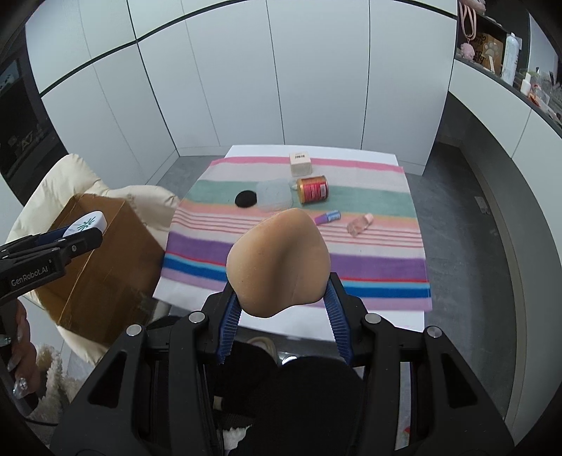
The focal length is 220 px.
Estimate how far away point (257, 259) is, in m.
0.09
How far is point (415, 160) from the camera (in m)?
1.12
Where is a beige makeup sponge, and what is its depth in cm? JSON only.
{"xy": [277, 259], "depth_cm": 9.5}
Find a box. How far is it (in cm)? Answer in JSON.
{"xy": [102, 266], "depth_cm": 29.0}
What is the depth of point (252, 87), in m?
1.02
